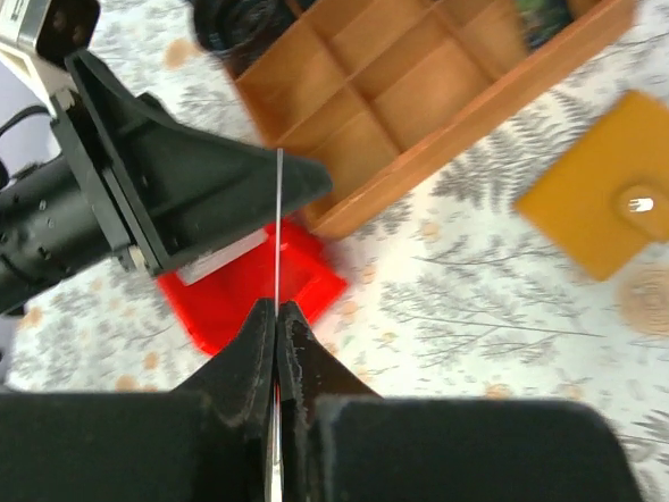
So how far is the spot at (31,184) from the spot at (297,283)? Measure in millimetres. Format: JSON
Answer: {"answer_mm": 260}
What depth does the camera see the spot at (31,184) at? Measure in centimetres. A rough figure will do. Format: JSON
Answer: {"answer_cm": 22}
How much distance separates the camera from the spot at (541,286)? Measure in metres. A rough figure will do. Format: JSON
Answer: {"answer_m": 0.36}
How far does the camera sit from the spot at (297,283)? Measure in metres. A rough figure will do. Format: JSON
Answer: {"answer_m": 0.45}
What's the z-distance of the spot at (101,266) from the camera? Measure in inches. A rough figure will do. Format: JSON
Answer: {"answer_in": 23}
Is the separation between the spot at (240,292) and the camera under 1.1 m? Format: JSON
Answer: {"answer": true}
